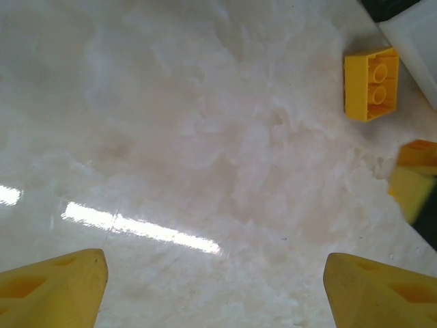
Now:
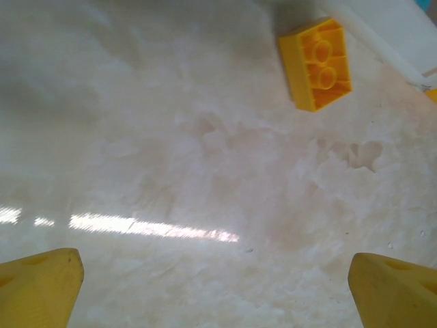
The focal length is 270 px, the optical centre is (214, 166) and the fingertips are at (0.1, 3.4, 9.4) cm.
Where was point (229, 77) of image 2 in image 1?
[302, 81]
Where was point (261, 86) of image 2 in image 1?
[323, 94]
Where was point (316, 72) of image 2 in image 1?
[373, 89]
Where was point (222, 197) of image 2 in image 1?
[274, 185]
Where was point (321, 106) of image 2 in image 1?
[371, 118]
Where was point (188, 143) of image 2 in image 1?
[260, 131]
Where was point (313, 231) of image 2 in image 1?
[336, 230]
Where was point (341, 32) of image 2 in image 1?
[396, 60]
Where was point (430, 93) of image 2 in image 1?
out of view
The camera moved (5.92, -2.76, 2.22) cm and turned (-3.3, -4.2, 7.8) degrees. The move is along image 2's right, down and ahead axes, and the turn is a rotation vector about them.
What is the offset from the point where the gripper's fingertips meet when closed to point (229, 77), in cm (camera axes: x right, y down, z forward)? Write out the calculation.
Match in image 1: (302, 81)
Lens distortion: small
Corrected for the turn = (302, 81) rotated by (3.3, 4.2, -7.8) degrees = (312, 48)
Shift in x = 312 - 229 = 83 px
Pixels from centre = 312 - 214 = 98 px
Depth = (focal length * move right - pixels from centre * move ahead) / shift = (270 * 5.92 - 98 * 2.22) / 83 = (1598.4 - 217.56) / 83 = 1380.84 / 83 = 16.6 cm
Right of the camera = (x - centre x) * depth / focal length = (229 - 214) * 16.6 / 270 = 0.9 cm
Down from the camera = (y - centre y) * depth / focal length = (77 - 166) * 16.6 / 270 = -5.5 cm
Offset = (right, down, depth) - fingertips = (0.9, -5.5, 16.6) - (0.1, 3.4, 9.4) = (0.8, -8.9, 7.2) cm
Between the fingers? no
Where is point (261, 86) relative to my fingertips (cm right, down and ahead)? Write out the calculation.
Match in image 1: (323, 94)
Lens distortion: small
Corrected for the turn = (323, 94) rotated by (3.3, 4.2, -7.8) degrees = (336, 58)
Shift in x = 336 - 261 = 75 px
Pixels from centre = 336 - 214 = 122 px
Depth = (focal length * move right - pixels from centre * move ahead) / shift = (270 * 5.92 - 122 * 2.22) / 75 = (1598.4 - 270.84) / 75 = 1327.56 / 75 = 17.7 cm
Right of the camera = (x - centre x) * depth / focal length = (261 - 214) * 17.7 / 270 = 3.1 cm
Down from the camera = (y - centre y) * depth / focal length = (86 - 166) * 17.7 / 270 = -5.2 cm
Offset = (right, down, depth) - fingertips = (3.1, -5.2, 17.7) - (0.1, 3.4, 9.4) = (3.0, -8.6, 8.3) cm
Between the fingers? no
